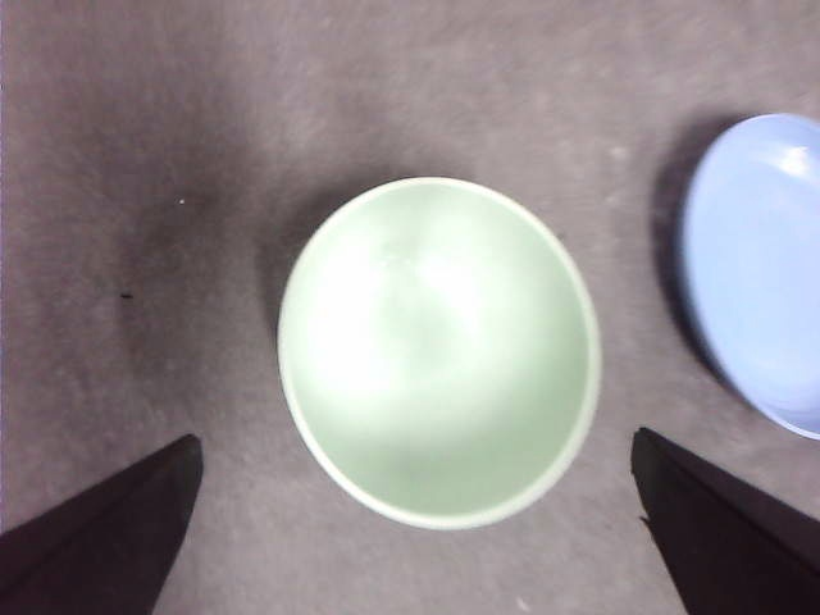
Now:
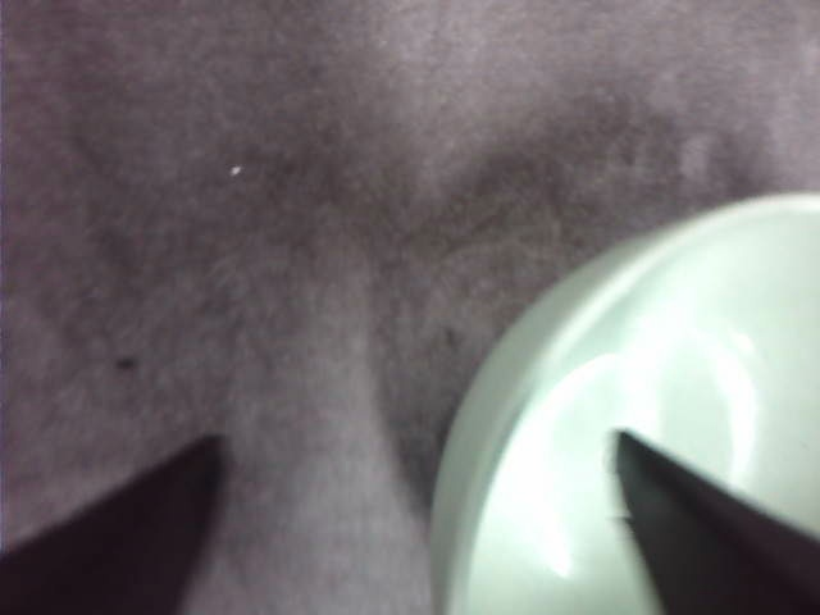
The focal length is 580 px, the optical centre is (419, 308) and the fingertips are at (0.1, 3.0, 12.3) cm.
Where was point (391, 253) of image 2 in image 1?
[267, 239]
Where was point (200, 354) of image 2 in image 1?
[166, 290]
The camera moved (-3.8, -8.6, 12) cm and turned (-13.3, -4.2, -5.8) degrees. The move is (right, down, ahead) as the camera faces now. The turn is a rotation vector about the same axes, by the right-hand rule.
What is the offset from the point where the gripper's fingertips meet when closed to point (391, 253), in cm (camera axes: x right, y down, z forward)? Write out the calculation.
In image 1: (267, 239)
Lens distortion: small
Corrected for the turn = (267, 239) rotated by (13.3, 4.2, 5.8) degrees = (319, 85)
Parallax in y = 85 - 253 = -168 px
Pixels from centre = 85 - 308 = -223 px
Depth = (focal length · move down - pixels from centre · move ahead) / parallax = (580 · (-8.6) - (-223) · 12) / (-168) = (-4988 - (-2676)) / (-168) = -2312 / (-168) = 13.8 cm
Right of the camera = (x - centre x) · depth / focal length = (391 - 419) · 13.8 / 580 = -0.7 cm
Down from the camera = (y - centre y) · depth / focal length = (253 - 308) · 13.8 / 580 = -1.3 cm
From the fingertips = (right, down, depth) - fingertips = (-0.7, -1.3, 13.8) - (0.1, 3.0, 12.3) = (-0.8, -4.3, 1.5) cm
Between the fingers? no
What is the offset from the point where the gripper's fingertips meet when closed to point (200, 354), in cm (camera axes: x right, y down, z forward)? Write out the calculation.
In image 1: (166, 290)
Lens distortion: small
Corrected for the turn = (166, 290) rotated by (13.3, 4.2, 5.8) degrees = (216, 130)
Parallax in y = 130 - 354 = -224 px
Pixels from centre = 130 - 308 = -178 px
Depth = (focal length · move down - pixels from centre · move ahead) / parallax = (580 · (-8.6) - (-178) · 12) / (-224) = (-4988 - (-2136)) / (-224) = -2852 / (-224) = 12.7 cm
Right of the camera = (x - centre x) · depth / focal length = (200 - 419) · 12.7 / 580 = -4.8 cm
Down from the camera = (y - centre y) · depth / focal length = (354 - 308) · 12.7 / 580 = 1.0 cm
From the fingertips = (right, down, depth) - fingertips = (-4.8, 1.0, 12.7) - (0.1, 3.0, 12.3) = (-4.9, -2.0, 0.4) cm
Between the fingers? maybe
